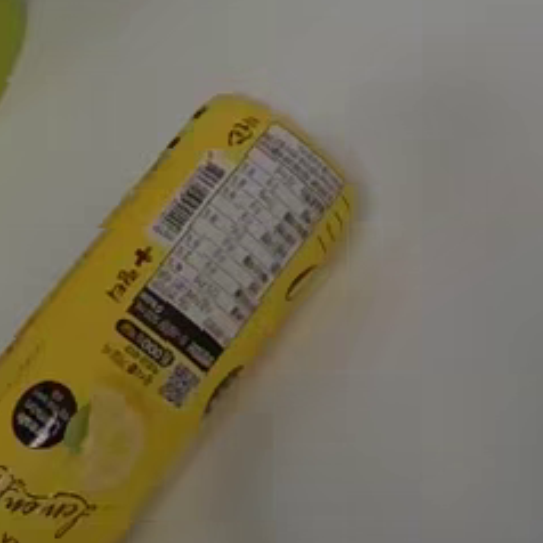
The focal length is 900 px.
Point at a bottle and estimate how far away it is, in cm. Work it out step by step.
Position in the image: (90, 407)
Edge pixels: (10, 349), (167, 471)
Apparent size = √((167 - 10)² + (471 - 349)²) = 199 px
Real size ≈ 6.0 cm
Depth = focal length · real size / apparent size = 900 · 6.0 / 199 = 27.1 cm
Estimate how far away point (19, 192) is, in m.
0.392
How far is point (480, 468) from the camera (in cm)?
25.7
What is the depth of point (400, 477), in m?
0.265
